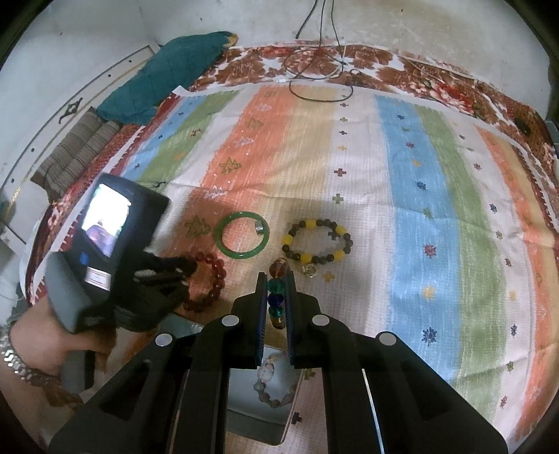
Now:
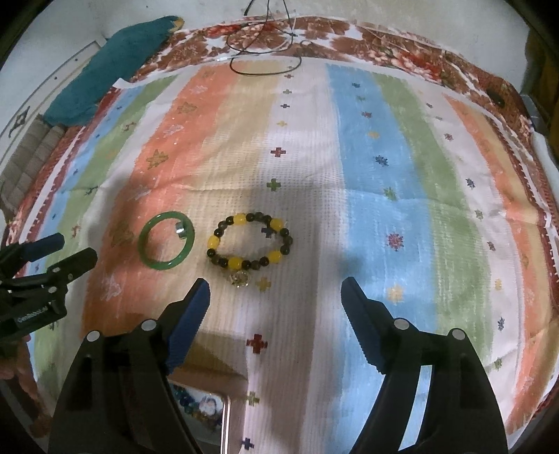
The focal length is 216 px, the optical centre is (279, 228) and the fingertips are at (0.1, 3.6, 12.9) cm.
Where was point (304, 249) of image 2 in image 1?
[361, 251]
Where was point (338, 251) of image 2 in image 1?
[388, 255]
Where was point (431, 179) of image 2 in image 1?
[461, 203]
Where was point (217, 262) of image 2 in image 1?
[291, 256]
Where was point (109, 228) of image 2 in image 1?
[184, 220]
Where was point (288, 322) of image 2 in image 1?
[347, 308]
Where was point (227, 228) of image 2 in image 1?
[299, 230]
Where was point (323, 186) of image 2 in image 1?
[377, 203]
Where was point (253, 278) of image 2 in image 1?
[320, 271]
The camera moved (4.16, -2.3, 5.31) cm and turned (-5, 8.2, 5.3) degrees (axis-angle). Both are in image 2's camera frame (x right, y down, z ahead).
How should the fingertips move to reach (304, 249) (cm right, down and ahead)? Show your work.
In image 1: (361, 251)
Lens distortion: too large to triangulate
Depth by eye ≈ 21.4 cm
Right of the camera = (x − centre x) × depth / focal length = (304 − 279) × 21.4 / 216 = 2.5 cm
Down from the camera = (y − centre y) × depth / focal length = (249 − 228) × 21.4 / 216 = 2.1 cm
From the fingertips = (right, down, depth) − fingertips = (2.5, 2.1, 21.4) − (0.1, 3.6, 12.9) = (2.4, -1.5, 8.5) cm
Between the fingers? no
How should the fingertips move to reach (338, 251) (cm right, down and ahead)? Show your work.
In image 1: (388, 255)
Lens distortion: large, but it mostly cancels out here
Corrected for the turn = (388, 255) rotated by (5, -8.2, -5.3) degrees = (352, 227)
Disparity in y = 227 − 251 = -24 px
Pixels from centre = 227 − 228 = -1 px
Depth = (focal length × move down − pixels from centre × move ahead) / disparity = (216 × (-2.3) − (-1) × 5.31) / (-24) = (-496.8 − (-5.31)) / (-24) = -491.49 / (-24) = 20.5 cm
Right of the camera ≈ 5.9 cm
Down from the camera ≈ 2.3 cm
From the fingertips = (right, down, depth) − fingertips = (5.9, 2.3, 20.5) − (0.1, 3.6, 12.9) = (5.8, -1.3, 7.6) cm
Between the fingers? no
